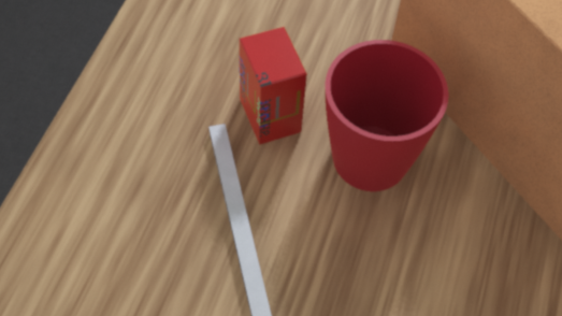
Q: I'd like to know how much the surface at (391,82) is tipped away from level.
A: 82°
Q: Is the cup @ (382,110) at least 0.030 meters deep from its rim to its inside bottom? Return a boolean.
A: true
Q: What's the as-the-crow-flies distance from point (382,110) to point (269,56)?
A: 0.076 meters
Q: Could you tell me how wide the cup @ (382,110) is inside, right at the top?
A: 0.057 meters
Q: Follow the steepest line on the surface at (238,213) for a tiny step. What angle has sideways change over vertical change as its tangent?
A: 90°
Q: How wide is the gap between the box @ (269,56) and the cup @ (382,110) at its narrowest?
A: 0.012 meters
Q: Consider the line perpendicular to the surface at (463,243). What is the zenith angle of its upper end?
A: 0°
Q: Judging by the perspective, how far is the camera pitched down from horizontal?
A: 59°
